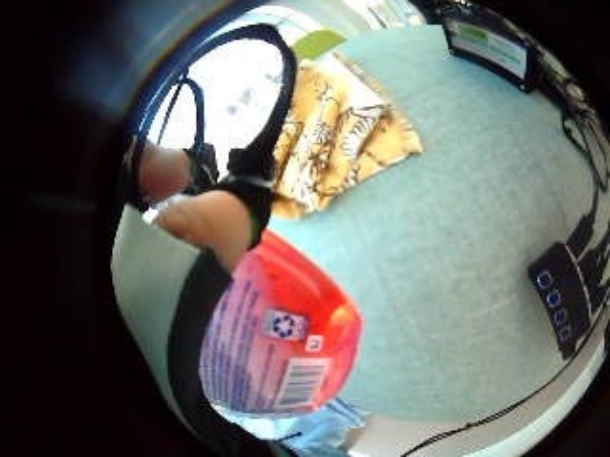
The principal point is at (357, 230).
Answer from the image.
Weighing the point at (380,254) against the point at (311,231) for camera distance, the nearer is the point at (380,254).
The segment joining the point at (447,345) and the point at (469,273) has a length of 7.5 centimetres.
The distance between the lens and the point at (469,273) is 10.5 centimetres.
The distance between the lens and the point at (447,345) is 10.5 centimetres.
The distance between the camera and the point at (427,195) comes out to 12.5 centimetres.
